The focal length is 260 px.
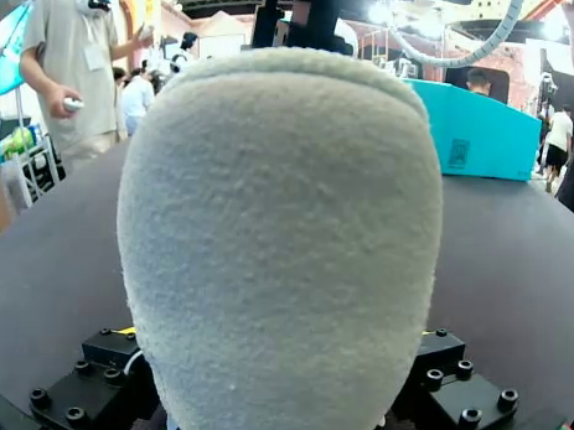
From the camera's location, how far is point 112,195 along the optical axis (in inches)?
11.05

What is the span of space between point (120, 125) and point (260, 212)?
106.6cm

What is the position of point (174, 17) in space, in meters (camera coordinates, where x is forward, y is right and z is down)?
(3.882, -2.254, -4.123)

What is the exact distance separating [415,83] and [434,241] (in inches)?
16.14

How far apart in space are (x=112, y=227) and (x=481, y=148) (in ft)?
1.726

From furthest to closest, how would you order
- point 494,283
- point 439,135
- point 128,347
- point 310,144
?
point 439,135 > point 494,283 > point 128,347 > point 310,144

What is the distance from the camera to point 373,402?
49 mm

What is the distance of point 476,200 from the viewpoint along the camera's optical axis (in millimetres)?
283

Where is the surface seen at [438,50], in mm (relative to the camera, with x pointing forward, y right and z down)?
(4119, 3310, -3586)

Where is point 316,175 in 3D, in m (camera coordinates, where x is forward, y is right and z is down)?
(0.042, 0.005, -0.006)

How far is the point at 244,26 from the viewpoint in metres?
4.869

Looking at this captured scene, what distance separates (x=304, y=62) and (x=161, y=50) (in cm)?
530.0

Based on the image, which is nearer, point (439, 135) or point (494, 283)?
point (494, 283)

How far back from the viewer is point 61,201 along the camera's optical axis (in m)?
0.272

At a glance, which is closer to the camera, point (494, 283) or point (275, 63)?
point (275, 63)

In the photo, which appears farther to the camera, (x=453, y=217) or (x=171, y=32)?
(x=171, y=32)

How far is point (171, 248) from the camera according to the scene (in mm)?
45

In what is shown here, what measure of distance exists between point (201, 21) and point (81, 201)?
6.479 m

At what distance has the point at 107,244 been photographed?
191mm

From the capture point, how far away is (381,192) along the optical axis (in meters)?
0.044

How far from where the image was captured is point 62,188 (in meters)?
0.312

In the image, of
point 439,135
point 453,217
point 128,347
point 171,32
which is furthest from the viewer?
point 171,32

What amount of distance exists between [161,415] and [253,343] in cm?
9.1
